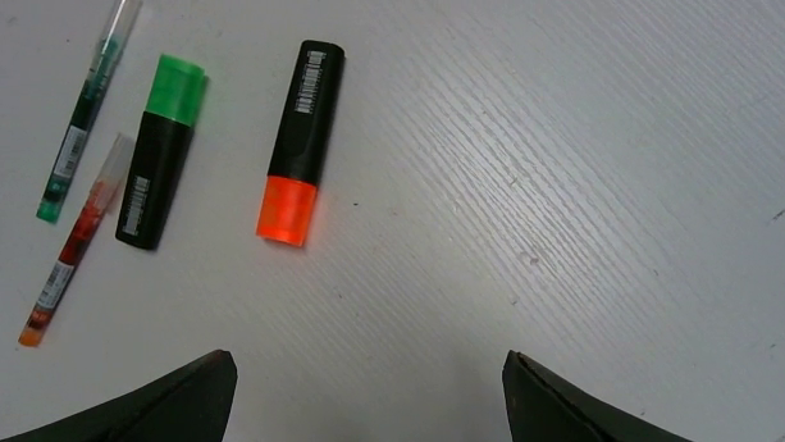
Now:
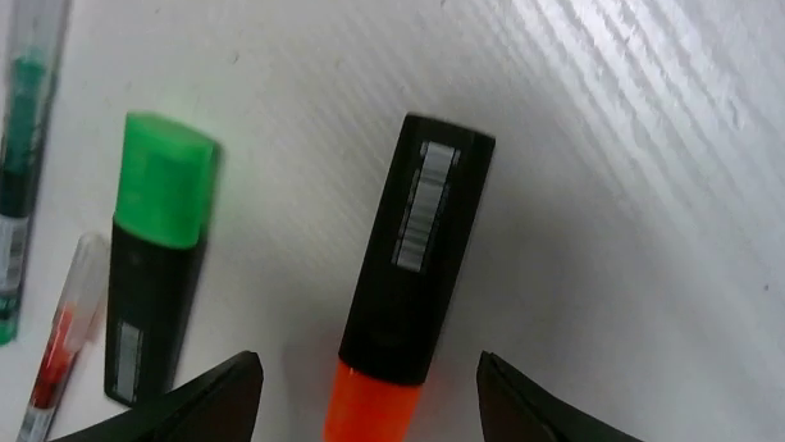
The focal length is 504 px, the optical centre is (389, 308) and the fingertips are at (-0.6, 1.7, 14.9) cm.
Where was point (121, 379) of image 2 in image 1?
[129, 222]
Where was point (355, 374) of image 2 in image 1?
[275, 179]
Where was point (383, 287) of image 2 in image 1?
[291, 124]
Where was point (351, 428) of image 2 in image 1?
[273, 219]
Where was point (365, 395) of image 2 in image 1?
[281, 191]
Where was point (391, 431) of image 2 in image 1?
[299, 216]
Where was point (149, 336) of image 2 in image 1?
[154, 184]
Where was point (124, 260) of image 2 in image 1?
[148, 131]
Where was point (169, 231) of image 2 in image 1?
[177, 112]
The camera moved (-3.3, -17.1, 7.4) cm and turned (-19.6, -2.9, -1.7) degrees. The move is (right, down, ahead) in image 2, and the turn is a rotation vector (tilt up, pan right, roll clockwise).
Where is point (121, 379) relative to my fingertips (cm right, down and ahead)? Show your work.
Match in image 1: (129, 222)
Lens distortion: small
With the camera's turn undone = (129, 222) rotated by (19.6, 2.9, 1.7) degrees = (135, 22)
Shift in y = 22 − 379 = -357 px
Pixels from centre = 22 − 308 = -286 px
Depth = (focal length × move down − pixels from centre × move ahead) ÷ shift = (504 × (-17.1) − (-286) × 7.4) ÷ (-357) = (-8618.4 − (-2116.4)) ÷ (-357) = -6502 ÷ (-357) = 18.2 cm
Right of the camera = (x − centre x) × depth ÷ focal length = (121 − 389) × 18.2 ÷ 504 = -9.7 cm
Down from the camera = (y − centre y) × depth ÷ focal length = (379 − 308) × 18.2 ÷ 504 = 2.6 cm
Offset = (right, down, depth) − fingertips = (-9.7, 2.6, 18.2) − (-0.6, 1.7, 14.9) = (-9.1, 0.9, 3.3) cm
Between the fingers? no
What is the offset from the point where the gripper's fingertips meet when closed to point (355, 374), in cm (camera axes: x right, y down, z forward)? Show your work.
Match in image 1: (275, 179)
Lens distortion: small
With the camera's turn undone = (275, 179) rotated by (19.6, 2.9, 1.7) degrees = (292, -32)
Shift in y = -32 − 374 = -406 px
Pixels from centre = -32 − 308 = -340 px
Depth = (focal length × move down − pixels from centre × move ahead) ÷ shift = (504 × (-17.1) − (-340) × 7.4) ÷ (-406) = (-8618.4 − (-2516)) ÷ (-406) = -6102.4 ÷ (-406) = 15.0 cm
Right of the camera = (x − centre x) × depth ÷ focal length = (355 − 389) × 15.0 ÷ 504 = -1.0 cm
Down from the camera = (y − centre y) × depth ÷ focal length = (374 − 308) × 15.0 ÷ 504 = 2.0 cm
Offset = (right, down, depth) − fingertips = (-1.0, 2.0, 15.0) − (-0.6, 1.7, 14.9) = (-0.4, 0.3, 0.1) cm
Between the fingers? yes
